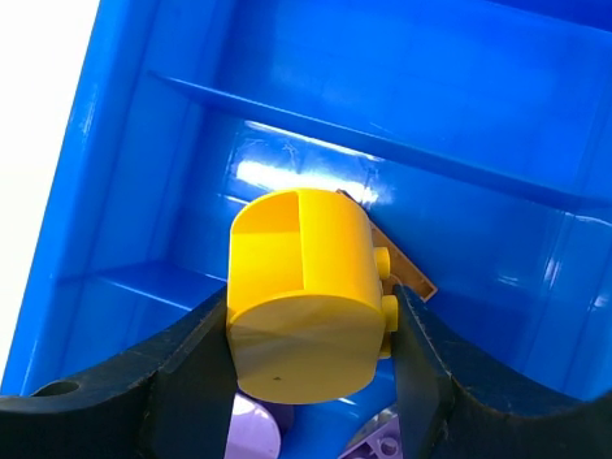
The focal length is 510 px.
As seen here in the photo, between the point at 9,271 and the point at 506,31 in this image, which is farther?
the point at 9,271

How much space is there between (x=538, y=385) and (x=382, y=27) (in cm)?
19.8

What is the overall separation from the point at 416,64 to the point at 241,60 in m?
0.08

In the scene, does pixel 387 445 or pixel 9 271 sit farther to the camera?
pixel 9 271

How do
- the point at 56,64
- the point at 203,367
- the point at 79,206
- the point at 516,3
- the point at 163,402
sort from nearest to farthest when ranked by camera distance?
the point at 163,402, the point at 203,367, the point at 79,206, the point at 516,3, the point at 56,64

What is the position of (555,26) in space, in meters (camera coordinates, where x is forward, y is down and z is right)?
(0.222, -0.091, 0.112)

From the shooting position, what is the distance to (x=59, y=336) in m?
0.19

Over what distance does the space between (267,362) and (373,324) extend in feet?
0.10

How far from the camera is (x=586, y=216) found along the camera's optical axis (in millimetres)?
195

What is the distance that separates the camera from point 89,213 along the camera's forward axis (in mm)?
186

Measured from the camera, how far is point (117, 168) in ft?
0.64

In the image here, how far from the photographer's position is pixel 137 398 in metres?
0.07

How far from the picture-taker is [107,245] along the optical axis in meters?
0.20

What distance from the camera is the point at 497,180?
0.624 ft

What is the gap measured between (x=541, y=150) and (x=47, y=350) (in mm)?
218

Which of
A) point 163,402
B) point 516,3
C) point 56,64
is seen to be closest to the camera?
point 163,402

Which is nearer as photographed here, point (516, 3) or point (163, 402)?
point (163, 402)

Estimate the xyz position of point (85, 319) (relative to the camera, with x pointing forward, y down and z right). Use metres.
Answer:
(0.205, 0.035, -0.087)

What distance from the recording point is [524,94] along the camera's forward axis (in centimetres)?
22.5

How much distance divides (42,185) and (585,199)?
258 mm

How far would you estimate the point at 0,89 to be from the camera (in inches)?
10.91

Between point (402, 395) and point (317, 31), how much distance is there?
0.18 meters

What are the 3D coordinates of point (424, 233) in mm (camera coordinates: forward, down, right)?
(234, 2, 55)
